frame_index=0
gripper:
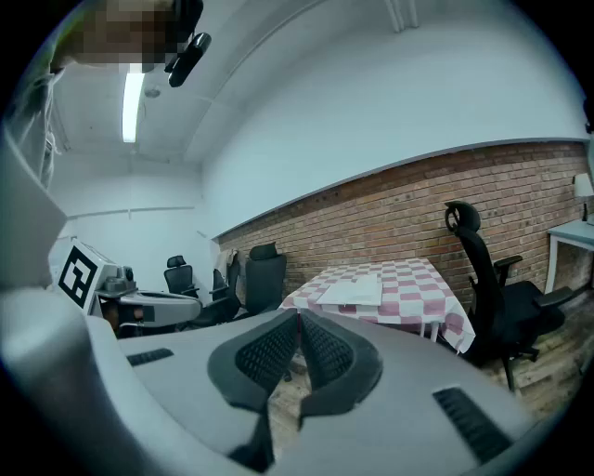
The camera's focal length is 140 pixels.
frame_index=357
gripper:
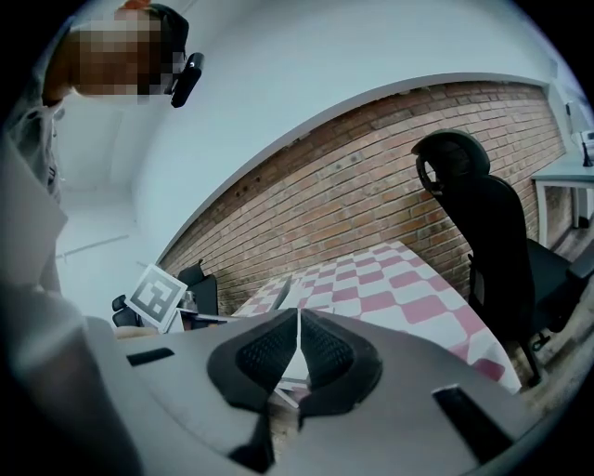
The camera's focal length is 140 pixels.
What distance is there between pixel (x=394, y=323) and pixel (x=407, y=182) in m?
0.64
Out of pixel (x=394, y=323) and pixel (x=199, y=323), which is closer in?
pixel (x=199, y=323)
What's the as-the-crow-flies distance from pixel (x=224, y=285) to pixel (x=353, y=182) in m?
1.31
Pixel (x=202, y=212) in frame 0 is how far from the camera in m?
2.55
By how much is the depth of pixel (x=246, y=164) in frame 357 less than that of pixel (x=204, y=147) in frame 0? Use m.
1.44
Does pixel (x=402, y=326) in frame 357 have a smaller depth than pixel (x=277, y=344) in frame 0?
no
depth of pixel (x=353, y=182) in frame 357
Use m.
0.64
